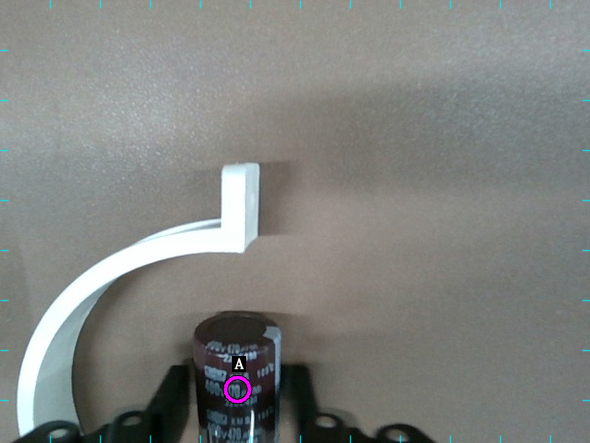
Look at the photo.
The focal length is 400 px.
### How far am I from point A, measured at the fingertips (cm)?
3.8cm

